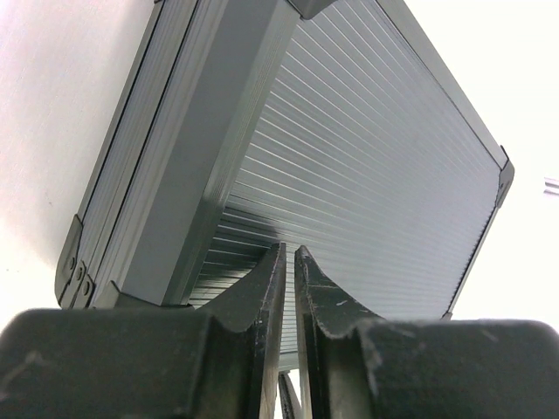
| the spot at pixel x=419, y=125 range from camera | 19.5 centimetres |
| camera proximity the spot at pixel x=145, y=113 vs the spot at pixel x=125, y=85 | the spot at pixel x=145, y=113 |
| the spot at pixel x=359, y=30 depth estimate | 14.1 centimetres |
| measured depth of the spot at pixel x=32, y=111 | 15.4 centimetres |
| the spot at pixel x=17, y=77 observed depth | 14.7 centimetres |
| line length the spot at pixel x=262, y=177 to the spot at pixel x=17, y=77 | 11.7 centimetres |
